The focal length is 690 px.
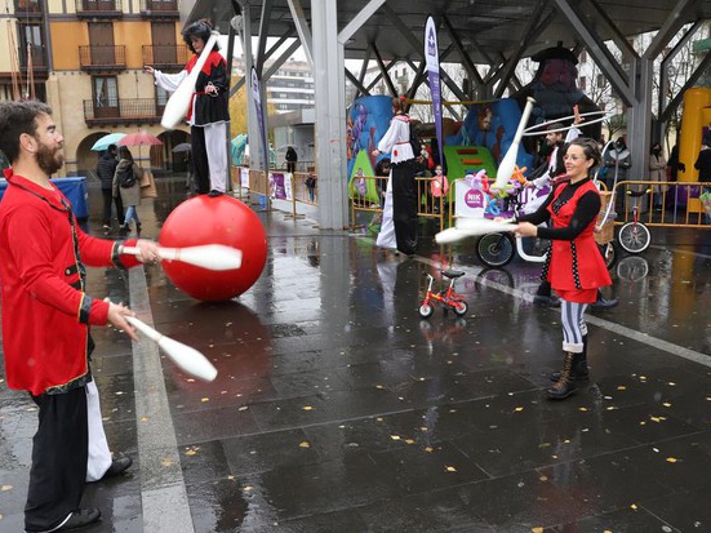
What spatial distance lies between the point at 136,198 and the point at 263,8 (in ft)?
20.9

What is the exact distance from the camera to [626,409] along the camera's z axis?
487 centimetres

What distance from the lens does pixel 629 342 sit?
647cm

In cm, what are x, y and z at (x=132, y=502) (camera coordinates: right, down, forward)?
(-120, 127, 372)

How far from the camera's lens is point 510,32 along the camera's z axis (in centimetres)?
2470

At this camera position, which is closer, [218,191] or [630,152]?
[218,191]

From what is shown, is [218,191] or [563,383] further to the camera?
[218,191]

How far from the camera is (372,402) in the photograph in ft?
16.6

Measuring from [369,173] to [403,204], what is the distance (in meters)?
7.72

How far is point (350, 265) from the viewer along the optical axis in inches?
414

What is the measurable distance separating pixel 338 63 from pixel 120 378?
9413 mm

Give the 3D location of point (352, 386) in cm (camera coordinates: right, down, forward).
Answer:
(-2, 94, 538)

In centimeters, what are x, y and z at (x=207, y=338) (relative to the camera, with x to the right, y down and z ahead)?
(-145, 71, 675)

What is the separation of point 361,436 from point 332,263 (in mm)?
6328

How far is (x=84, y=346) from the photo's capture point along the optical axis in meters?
3.39

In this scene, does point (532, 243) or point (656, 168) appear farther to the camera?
point (656, 168)

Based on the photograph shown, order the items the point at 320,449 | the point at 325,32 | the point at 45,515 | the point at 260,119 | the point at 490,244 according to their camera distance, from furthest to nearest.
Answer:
the point at 260,119
the point at 325,32
the point at 490,244
the point at 320,449
the point at 45,515

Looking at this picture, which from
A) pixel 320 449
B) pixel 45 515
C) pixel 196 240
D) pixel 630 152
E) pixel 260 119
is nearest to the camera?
pixel 45 515

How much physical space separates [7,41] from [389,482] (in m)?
49.8

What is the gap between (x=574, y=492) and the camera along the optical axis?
3732 mm

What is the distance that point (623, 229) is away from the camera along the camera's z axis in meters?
11.4

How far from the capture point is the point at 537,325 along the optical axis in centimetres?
710

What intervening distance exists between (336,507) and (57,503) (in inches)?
54.2
